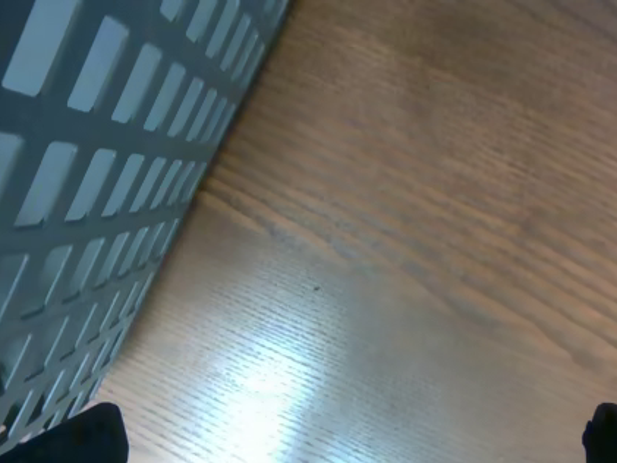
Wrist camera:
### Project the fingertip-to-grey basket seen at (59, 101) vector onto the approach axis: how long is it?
roughly 2.3 inches

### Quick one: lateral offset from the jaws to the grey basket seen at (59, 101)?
left: 3.0 inches

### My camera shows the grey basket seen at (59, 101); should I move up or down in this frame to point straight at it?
up

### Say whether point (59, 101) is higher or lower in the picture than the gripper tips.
higher

